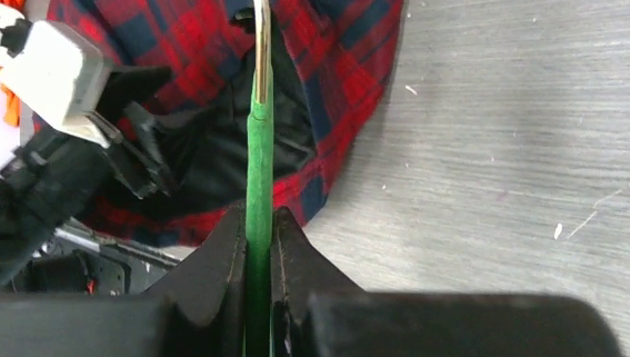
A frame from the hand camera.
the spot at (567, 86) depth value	28.0 centimetres
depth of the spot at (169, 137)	32.5 centimetres
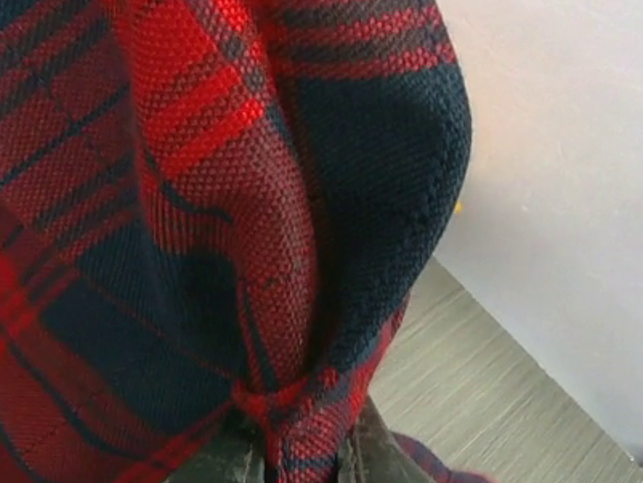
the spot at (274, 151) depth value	9.5 centimetres
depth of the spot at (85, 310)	14.5 centimetres
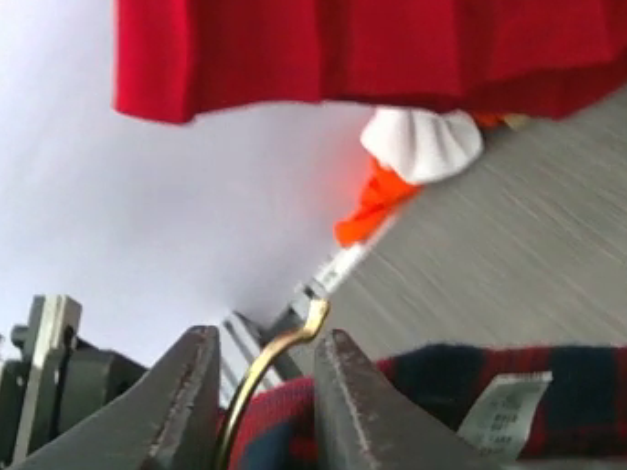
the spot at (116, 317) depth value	81.9 centimetres
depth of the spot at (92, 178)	72.1 centimetres
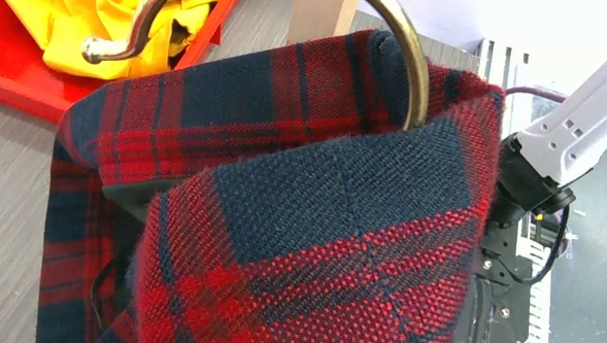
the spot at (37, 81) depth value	47.4 centimetres
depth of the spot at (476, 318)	48.0 centimetres
